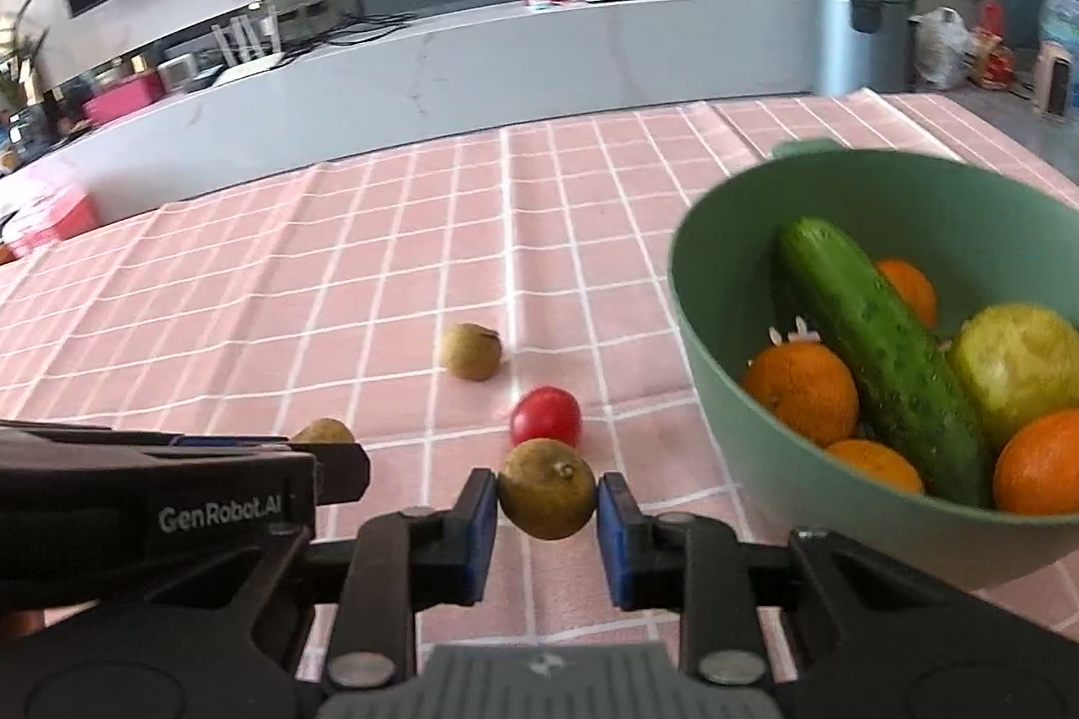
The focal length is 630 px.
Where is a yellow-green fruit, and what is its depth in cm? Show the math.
Position in the image: (547, 485)
Edge pixels: (547, 439), (547, 539)
Apparent size = 539 − 439 = 100 px
Physical size ≈ 2.3 cm
Distance = focal length × physical size / apparent size = 630 × 2.3 / 100 = 14.5 cm
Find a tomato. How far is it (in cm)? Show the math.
Position in the image: (547, 414)
Edge pixels: (511, 415), (581, 417)
Apparent size = √((581 − 511)² + (417 − 415)²) = 70 px
Physical size ≈ 2.6 cm
Distance = focal length × physical size / apparent size = 630 × 2.6 / 70 = 23.4 cm
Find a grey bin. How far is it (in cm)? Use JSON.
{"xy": [861, 10], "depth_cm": 115.5}
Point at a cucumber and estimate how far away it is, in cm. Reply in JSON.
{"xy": [917, 406], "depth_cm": 18.0}
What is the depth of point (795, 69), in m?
1.560
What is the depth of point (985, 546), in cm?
11.4
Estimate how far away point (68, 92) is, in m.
1.591
